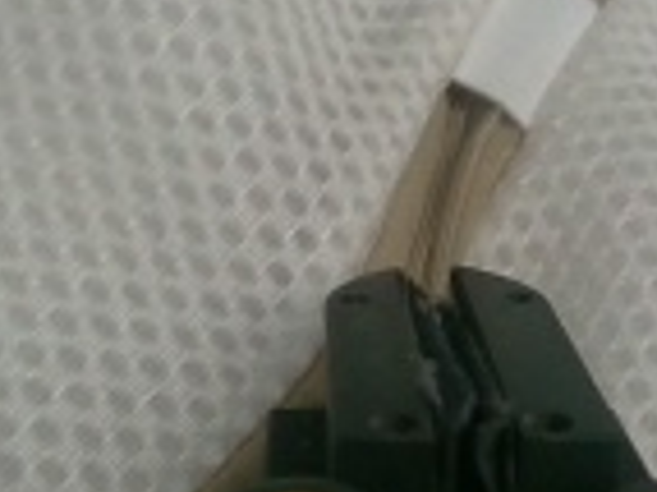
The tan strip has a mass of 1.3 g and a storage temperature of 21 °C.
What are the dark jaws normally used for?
Gripping and holding objects
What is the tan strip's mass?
1.3 g
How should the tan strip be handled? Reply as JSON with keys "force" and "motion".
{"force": "gentle but firm", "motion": "slow, without twisting"}
How far apart, point to point, are the white label located at (526, 34) and the surface at (411, 20)?
0.6in
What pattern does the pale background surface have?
Rows of small mesh-like holes
closer to camera: the white label located at (526, 34) or the surface at (117, 103)?
The surface at (117, 103)
